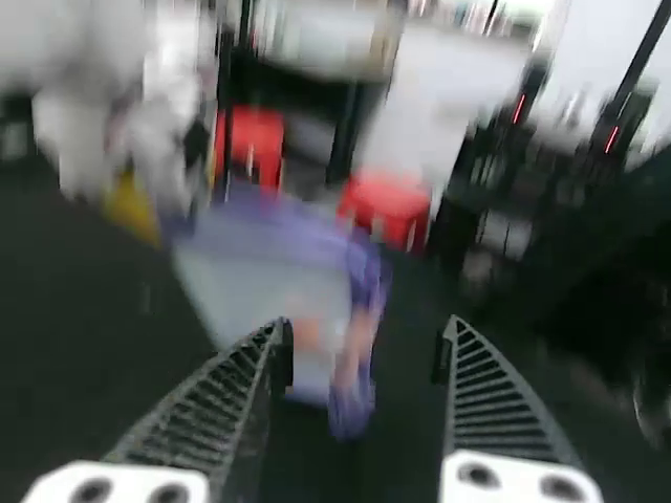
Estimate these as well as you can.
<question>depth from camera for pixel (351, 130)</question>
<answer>244.7 cm from the camera.</answer>
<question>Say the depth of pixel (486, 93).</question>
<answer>I'd say 211.9 cm.</answer>
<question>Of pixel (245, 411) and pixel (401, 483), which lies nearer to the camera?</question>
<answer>It looks like pixel (245, 411) is nearer.</answer>
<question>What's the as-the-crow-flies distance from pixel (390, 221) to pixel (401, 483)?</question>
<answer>roughly 139.0 cm</answer>
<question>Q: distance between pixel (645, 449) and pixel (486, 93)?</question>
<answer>About 194.4 cm apart.</answer>
